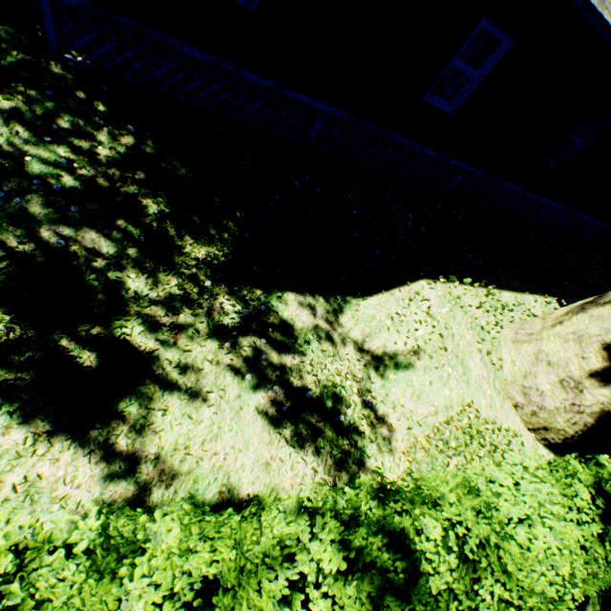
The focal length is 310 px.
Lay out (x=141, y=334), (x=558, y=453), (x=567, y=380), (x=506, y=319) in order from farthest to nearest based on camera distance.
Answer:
(x=506, y=319) > (x=558, y=453) > (x=567, y=380) > (x=141, y=334)

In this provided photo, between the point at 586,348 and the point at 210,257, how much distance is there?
21.2ft

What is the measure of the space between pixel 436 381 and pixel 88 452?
4.84 m

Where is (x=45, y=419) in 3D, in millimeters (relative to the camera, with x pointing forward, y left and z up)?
(3076, 2620, -1149)

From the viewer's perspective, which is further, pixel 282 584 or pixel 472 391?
pixel 472 391

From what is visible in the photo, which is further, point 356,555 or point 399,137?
point 399,137

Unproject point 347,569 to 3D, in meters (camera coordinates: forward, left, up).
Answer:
(2.21, -0.30, -1.91)

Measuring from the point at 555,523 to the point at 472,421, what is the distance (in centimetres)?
205

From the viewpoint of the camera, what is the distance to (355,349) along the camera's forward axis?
527 cm

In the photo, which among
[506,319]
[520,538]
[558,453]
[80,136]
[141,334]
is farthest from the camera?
[506,319]

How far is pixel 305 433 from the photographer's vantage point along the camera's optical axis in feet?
13.4

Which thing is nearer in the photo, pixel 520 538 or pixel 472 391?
pixel 520 538

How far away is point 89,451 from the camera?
3043mm

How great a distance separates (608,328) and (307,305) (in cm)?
505

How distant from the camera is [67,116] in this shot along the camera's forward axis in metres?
4.86

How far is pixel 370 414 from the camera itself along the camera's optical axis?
4.72 metres

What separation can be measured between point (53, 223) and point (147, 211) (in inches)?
45.5

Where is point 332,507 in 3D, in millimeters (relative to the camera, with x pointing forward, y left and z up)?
(2537, -226, -1677)

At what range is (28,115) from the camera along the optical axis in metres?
4.57

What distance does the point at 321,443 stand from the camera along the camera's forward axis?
4.23 meters

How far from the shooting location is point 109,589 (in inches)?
62.4

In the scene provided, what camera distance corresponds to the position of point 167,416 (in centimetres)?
356

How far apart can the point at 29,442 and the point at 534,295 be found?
1050 cm
